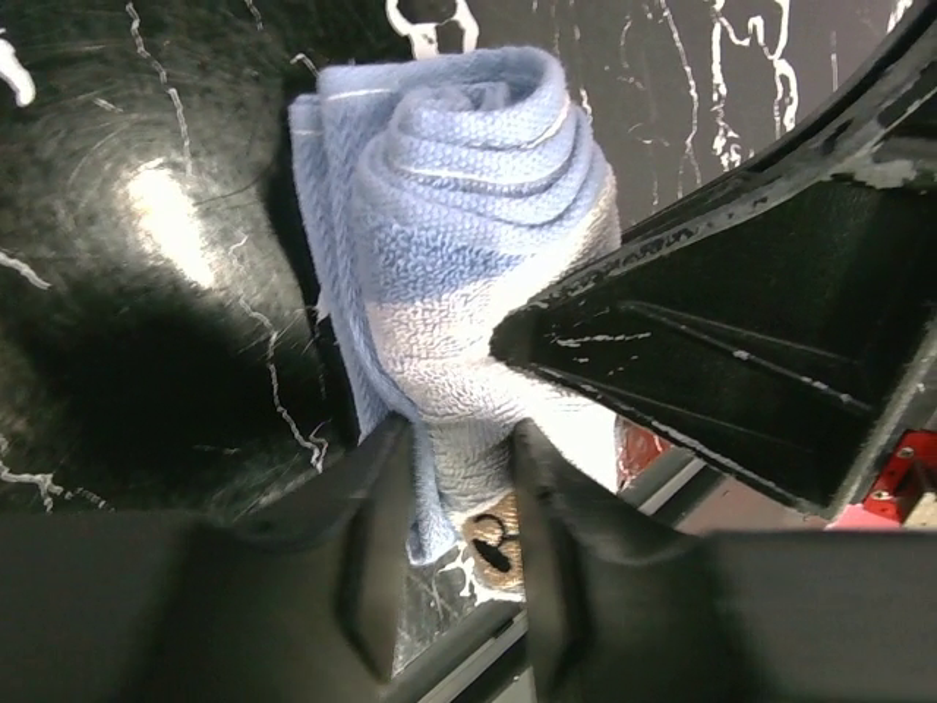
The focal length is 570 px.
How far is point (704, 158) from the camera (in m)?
0.223
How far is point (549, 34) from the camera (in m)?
0.164
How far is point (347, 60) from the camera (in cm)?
13.0
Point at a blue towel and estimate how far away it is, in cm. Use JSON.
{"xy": [457, 182], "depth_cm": 10.5}
